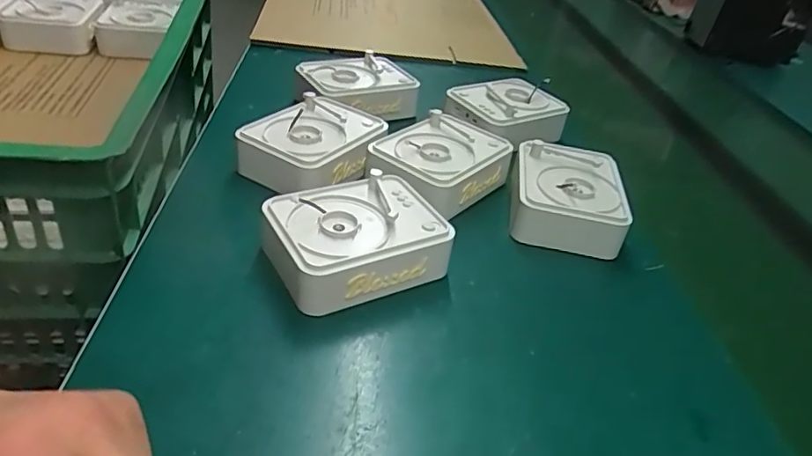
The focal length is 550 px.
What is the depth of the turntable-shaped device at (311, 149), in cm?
53.5
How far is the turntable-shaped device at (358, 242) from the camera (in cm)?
43.1
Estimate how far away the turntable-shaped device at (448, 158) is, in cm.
53.8
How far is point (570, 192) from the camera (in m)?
0.499
